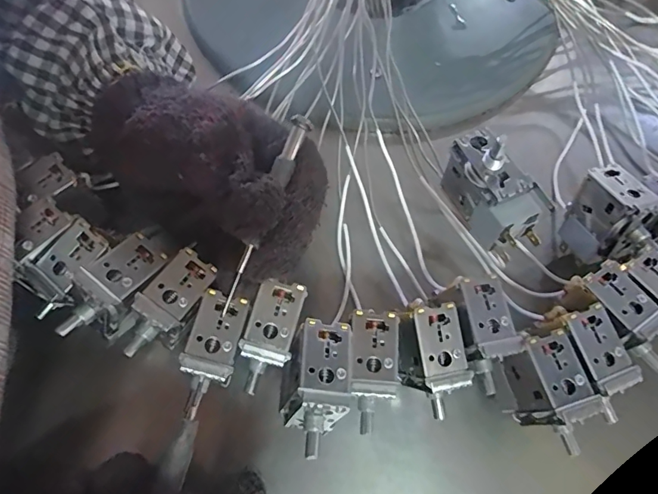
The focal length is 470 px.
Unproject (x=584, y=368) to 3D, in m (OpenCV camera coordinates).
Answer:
(0.117, 0.055, 0.212)

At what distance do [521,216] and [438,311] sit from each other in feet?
0.193

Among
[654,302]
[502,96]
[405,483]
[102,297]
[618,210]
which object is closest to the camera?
[102,297]

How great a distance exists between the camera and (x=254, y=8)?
1.416 feet

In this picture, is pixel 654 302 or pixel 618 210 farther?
pixel 618 210

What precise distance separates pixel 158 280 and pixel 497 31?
1.077 feet

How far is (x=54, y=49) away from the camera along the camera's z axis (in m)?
0.251

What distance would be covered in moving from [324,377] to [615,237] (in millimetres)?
180

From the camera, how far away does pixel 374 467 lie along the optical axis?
2.612ft

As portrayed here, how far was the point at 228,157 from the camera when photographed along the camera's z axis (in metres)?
0.208

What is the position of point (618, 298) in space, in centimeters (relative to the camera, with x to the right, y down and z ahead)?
(14.1, 2.5, 22.6)

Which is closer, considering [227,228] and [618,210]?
[227,228]

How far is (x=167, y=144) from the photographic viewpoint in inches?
8.28

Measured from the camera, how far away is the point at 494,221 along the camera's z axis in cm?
22.3

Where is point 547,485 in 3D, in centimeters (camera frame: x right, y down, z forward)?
(35.0, 38.1, 74.4)

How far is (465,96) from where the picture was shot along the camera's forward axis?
343 millimetres

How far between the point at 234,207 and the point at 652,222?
0.217 m

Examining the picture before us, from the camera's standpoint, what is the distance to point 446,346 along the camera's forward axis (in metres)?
0.214

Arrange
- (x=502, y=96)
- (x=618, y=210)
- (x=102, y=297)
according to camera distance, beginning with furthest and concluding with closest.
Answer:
(x=502, y=96) → (x=618, y=210) → (x=102, y=297)

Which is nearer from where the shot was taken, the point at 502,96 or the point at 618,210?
the point at 618,210

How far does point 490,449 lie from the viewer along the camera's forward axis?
2.584 feet

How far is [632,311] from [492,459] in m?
0.659

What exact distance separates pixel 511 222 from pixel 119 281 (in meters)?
0.182
